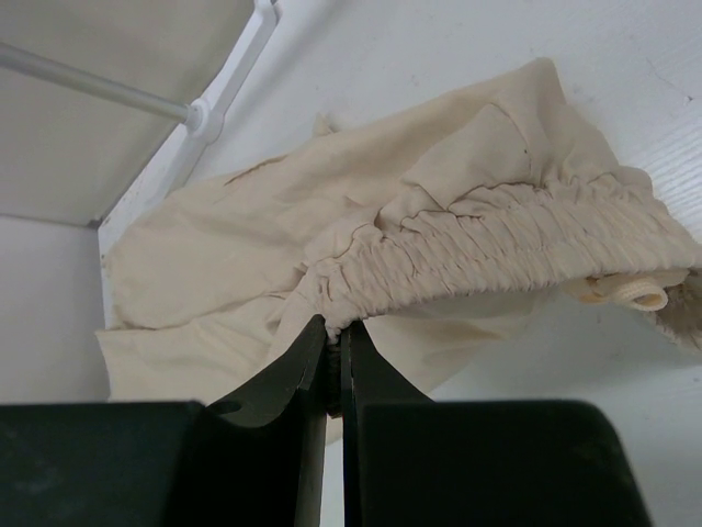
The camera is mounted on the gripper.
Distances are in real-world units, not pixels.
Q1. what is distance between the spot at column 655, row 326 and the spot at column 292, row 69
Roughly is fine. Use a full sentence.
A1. Going straight from the spot at column 655, row 326 to the spot at column 292, row 69 covers 18 inches.

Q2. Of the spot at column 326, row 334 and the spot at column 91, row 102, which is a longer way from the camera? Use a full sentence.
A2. Between the spot at column 326, row 334 and the spot at column 91, row 102, the one lying at greater depth is the spot at column 91, row 102.

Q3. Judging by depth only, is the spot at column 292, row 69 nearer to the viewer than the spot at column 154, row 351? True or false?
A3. true

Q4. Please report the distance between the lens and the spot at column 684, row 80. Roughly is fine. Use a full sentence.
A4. The camera sees the spot at column 684, row 80 at a depth of 10 inches.

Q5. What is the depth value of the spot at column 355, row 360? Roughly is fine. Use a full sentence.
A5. Looking through the camera, the spot at column 355, row 360 is about 4 inches away.

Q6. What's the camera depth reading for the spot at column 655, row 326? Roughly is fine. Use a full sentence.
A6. The distance between the camera and the spot at column 655, row 326 comes out to 10 inches.

